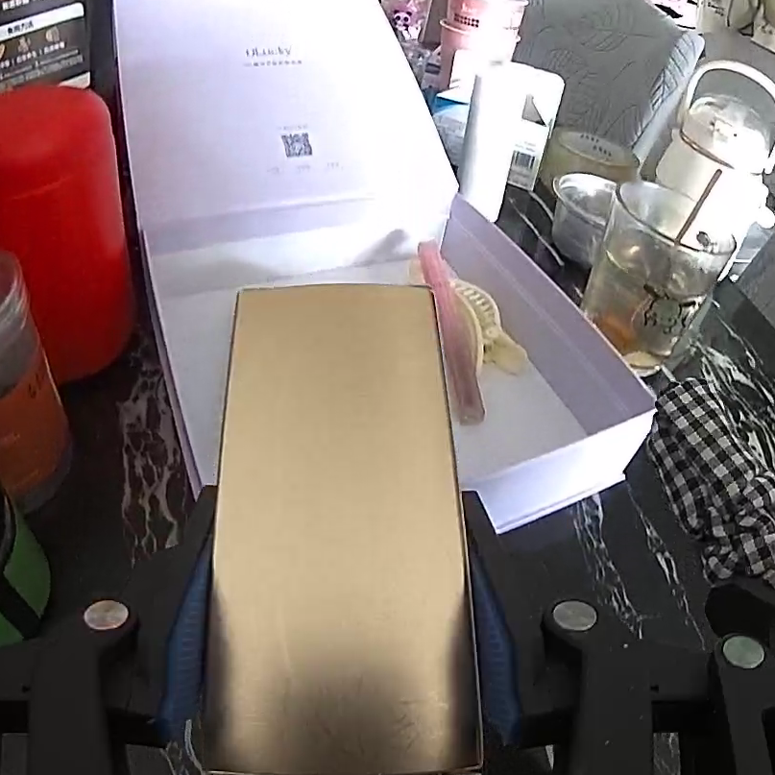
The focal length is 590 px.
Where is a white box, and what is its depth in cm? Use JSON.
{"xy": [285, 152], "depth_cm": 37.5}
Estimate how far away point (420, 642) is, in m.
0.087
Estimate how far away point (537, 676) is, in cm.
6.9
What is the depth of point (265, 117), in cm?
37.9
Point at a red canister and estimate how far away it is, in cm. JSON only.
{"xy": [39, 143], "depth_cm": 23.4}
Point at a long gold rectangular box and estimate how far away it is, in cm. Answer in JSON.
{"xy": [338, 612], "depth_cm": 9.0}
